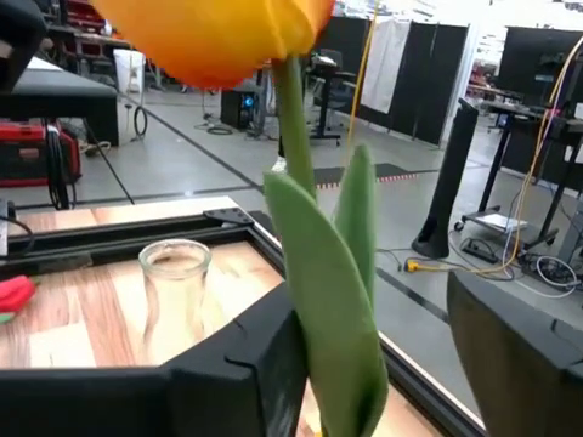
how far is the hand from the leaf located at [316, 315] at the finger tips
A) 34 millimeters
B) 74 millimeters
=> A
